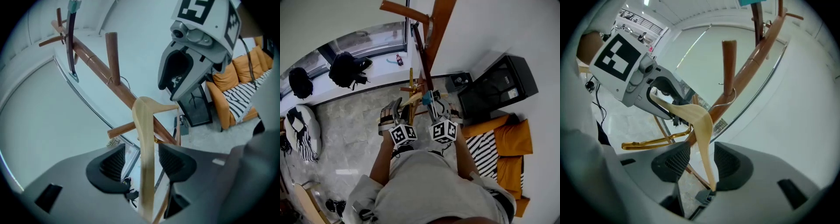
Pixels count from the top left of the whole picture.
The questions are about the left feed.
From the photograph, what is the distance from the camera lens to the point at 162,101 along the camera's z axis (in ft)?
4.163

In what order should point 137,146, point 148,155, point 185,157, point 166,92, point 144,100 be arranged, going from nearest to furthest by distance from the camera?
point 185,157 → point 148,155 → point 144,100 → point 137,146 → point 166,92

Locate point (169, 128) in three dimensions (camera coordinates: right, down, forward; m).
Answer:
(0.548, 0.315, 1.145)

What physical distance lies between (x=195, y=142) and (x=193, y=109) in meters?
0.552

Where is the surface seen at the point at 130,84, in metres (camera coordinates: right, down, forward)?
(-0.143, -0.389, 0.927)

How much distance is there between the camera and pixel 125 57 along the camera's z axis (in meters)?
1.029

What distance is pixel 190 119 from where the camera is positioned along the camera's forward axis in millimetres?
1020

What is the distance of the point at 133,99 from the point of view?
139mm

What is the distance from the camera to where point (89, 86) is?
0.579 m

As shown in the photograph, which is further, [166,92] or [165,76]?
[166,92]

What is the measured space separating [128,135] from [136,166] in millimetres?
532

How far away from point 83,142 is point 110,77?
81.7cm

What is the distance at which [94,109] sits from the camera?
69.6 centimetres

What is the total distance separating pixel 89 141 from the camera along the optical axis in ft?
1.957

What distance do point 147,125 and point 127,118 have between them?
0.654 m

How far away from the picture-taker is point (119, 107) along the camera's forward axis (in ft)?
2.329

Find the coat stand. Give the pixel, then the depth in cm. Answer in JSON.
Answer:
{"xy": [94, 61], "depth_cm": 10.4}

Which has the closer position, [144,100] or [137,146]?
[144,100]
